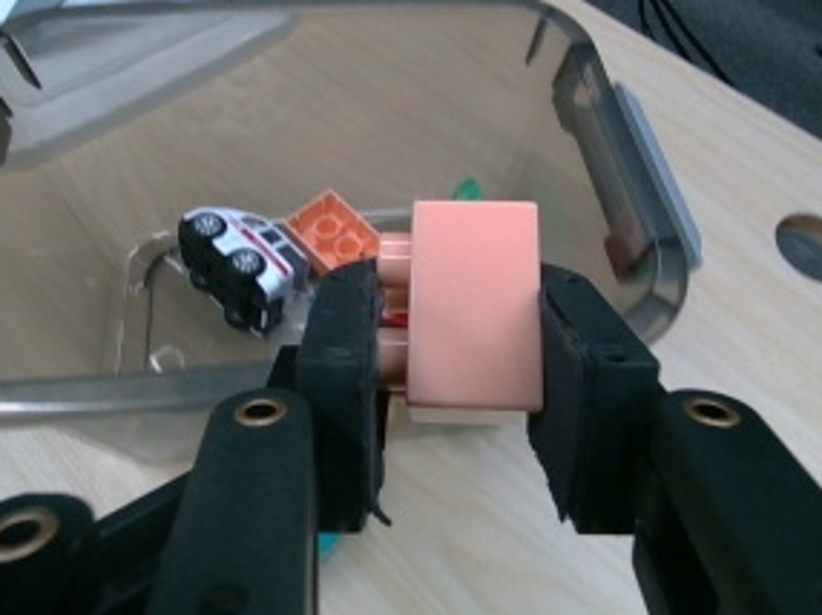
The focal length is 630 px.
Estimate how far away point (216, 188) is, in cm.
33.8
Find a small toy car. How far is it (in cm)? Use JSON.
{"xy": [245, 262], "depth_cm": 27.9}
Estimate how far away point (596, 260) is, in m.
0.233
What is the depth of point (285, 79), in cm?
28.1
